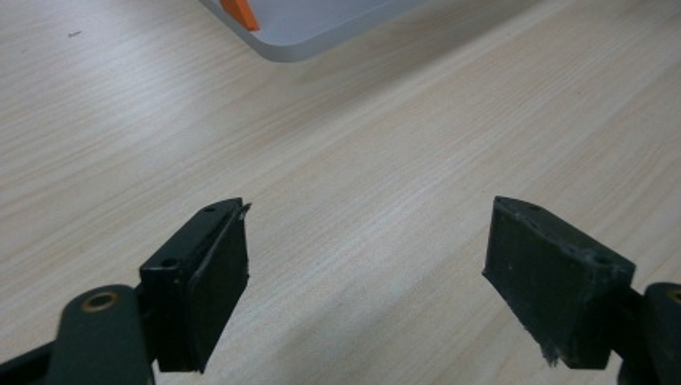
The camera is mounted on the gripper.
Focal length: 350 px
Input: If I'm looking through this camera, how far away is the spot at (554, 137)? I need it in inches.
Output: roughly 7.1 inches
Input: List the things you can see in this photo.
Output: Two black gripper fingers, a pale wood-grain surface, and part of a flat grey object with an orange piece on it.
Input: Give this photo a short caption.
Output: Open gripper over a wood-grain surface
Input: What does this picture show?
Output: It shows a black gripper held open above a mostly bare, light wood-grain surface, with the rounded corner of a grey object at the top edge.
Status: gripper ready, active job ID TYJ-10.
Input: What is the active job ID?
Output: TYJ-10
Input: So how far away from us is the point at (312, 26) in this picture? I need it in inches.
Output: roughly 9.2 inches
Input: Of the spot at (100, 230) and the spot at (183, 16), which sits deeper in the scene?
Output: the spot at (183, 16)
